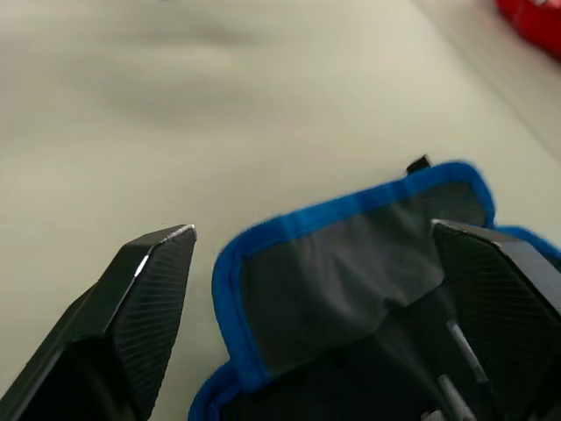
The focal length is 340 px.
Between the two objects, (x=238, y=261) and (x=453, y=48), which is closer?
(x=238, y=261)

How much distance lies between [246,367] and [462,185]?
15.1cm

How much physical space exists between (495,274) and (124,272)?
0.07m

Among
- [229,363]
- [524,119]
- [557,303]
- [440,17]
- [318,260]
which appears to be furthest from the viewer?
[440,17]

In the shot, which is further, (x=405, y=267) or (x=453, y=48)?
(x=453, y=48)

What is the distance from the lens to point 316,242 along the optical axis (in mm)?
143

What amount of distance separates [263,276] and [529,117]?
284 millimetres

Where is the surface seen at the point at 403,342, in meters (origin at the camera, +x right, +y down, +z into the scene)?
(0.046, 0.049, 0.126)

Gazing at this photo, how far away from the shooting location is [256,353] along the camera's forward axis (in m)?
0.11

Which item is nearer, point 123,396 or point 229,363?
point 123,396

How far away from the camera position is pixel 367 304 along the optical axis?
0.427ft

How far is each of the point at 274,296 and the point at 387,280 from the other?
50 mm

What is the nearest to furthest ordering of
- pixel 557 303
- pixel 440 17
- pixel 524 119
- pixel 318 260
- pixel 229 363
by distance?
pixel 557 303
pixel 229 363
pixel 318 260
pixel 524 119
pixel 440 17

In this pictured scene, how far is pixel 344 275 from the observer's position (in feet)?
0.45

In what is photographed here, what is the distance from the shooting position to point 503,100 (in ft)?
0.95

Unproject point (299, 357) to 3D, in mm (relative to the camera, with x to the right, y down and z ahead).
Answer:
(6, 49, 115)

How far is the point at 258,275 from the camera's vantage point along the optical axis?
12.9 cm

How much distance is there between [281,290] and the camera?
126mm

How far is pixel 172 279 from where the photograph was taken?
0.08 metres

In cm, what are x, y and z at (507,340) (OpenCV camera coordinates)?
(4.5, 2.6, 6.7)

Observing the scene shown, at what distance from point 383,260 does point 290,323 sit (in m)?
0.05

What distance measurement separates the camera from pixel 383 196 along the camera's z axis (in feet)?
0.55
